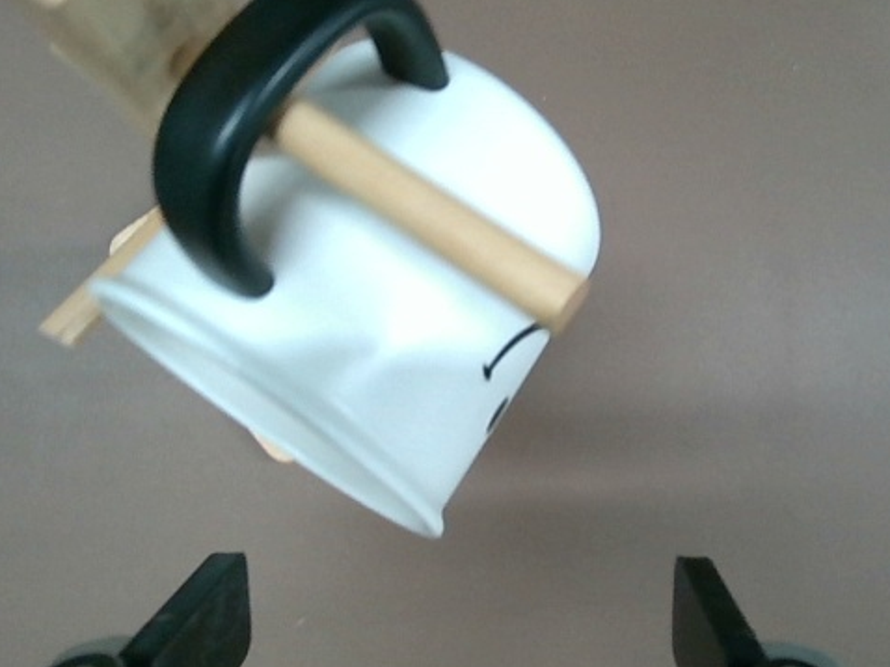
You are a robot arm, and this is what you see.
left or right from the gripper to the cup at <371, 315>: Left.
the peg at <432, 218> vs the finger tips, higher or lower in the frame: Higher.
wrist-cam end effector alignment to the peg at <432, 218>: Left: 1 millimetre; up: 82 millimetres.
